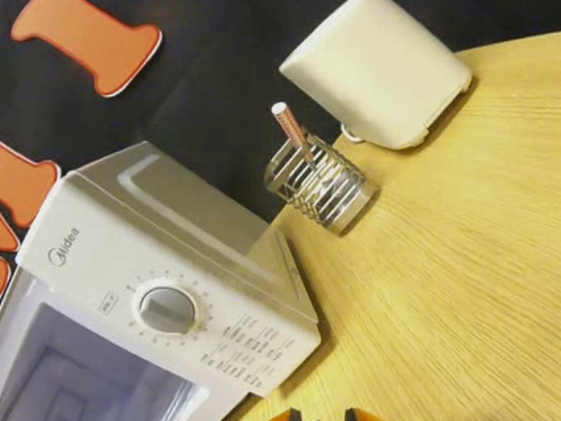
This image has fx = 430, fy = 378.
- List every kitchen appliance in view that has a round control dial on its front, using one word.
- Microwave
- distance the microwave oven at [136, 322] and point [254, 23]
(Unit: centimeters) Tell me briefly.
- That's roughly 58.4 centimetres.
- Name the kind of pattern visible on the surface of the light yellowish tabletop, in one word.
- Woodgrain
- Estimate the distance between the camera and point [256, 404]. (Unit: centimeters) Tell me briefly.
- I'd estimate 34.5 centimetres.
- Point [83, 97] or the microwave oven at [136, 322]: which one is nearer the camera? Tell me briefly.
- The microwave oven at [136, 322], by the look of it.
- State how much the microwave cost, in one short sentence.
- I can't tell the microwave's price from the photo.
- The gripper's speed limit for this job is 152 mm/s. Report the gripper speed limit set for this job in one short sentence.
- The gripper speed limit is 152 mm/s.
